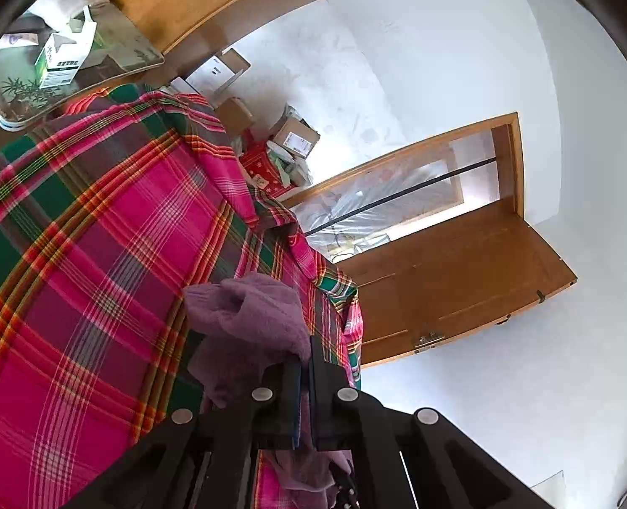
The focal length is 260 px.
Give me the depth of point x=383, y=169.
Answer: The depth is 66.9 in.
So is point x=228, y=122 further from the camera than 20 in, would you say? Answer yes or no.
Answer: yes
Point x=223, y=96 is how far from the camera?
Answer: The camera is 43.5 in from point x=223, y=96.
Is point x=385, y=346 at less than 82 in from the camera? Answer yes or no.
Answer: yes
